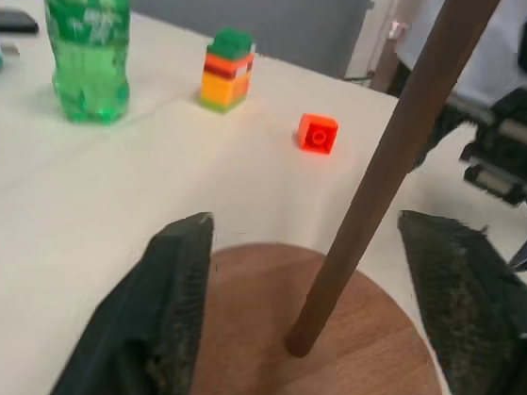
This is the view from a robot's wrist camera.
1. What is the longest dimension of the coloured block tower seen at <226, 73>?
0.088 m
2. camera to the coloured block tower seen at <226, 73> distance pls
0.372 m
